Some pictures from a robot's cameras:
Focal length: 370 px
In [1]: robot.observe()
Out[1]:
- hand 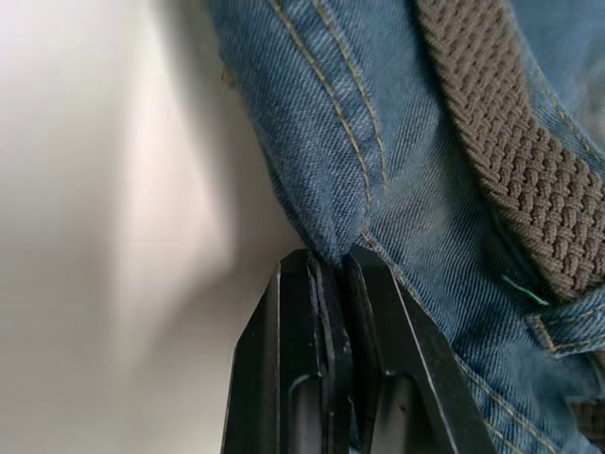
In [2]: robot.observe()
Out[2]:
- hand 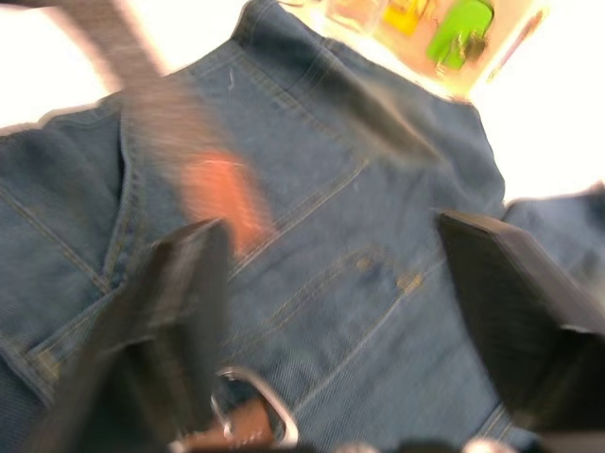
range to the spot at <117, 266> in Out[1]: 0.084 meters.
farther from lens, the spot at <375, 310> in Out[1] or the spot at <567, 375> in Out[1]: The spot at <567, 375> in Out[1].
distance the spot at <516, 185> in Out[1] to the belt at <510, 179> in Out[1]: 0.002 meters.
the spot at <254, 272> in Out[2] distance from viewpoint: 0.194 meters.
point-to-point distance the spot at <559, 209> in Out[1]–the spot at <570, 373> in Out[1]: 0.051 meters.
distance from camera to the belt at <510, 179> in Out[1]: 0.101 meters.
